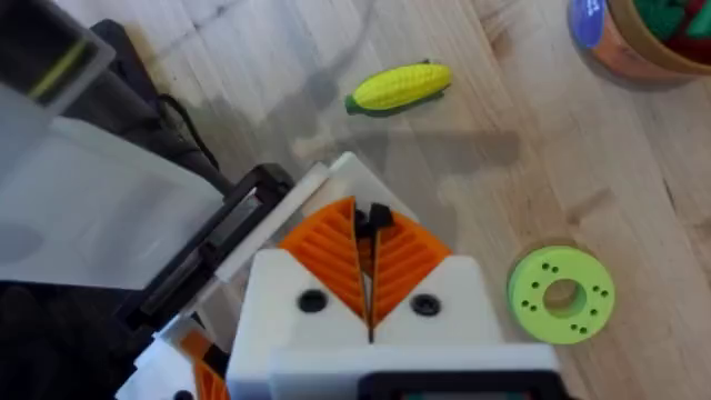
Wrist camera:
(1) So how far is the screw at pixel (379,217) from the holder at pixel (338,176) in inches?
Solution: Around 1.3 inches
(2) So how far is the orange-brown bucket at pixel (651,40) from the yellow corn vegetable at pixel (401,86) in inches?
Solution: Around 6.6 inches
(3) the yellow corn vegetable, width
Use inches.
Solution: Around 1.4 inches
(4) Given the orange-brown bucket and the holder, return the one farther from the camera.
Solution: The orange-brown bucket
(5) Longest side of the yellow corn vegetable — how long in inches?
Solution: Around 3.7 inches
